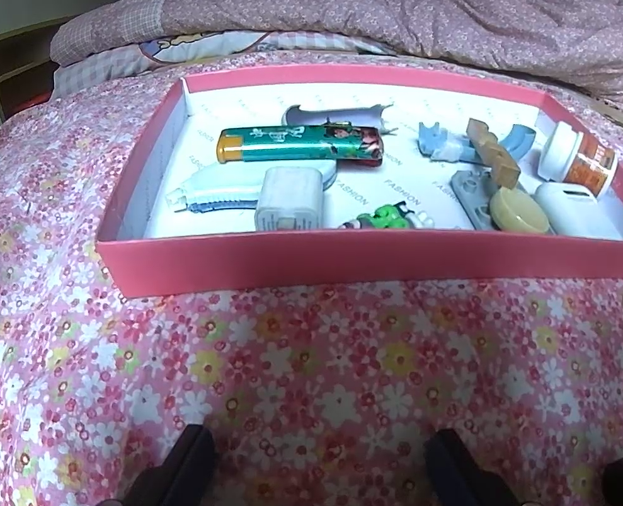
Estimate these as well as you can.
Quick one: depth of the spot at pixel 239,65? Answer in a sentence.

The depth is 0.460m.

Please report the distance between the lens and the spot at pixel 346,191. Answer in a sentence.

It's 0.193m away.

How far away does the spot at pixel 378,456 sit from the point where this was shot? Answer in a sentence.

I'd say 0.106m.

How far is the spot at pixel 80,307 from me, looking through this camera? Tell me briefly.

0.147m.

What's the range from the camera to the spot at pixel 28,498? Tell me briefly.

Around 0.087m.

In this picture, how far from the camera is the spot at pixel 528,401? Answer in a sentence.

I'd say 0.118m.

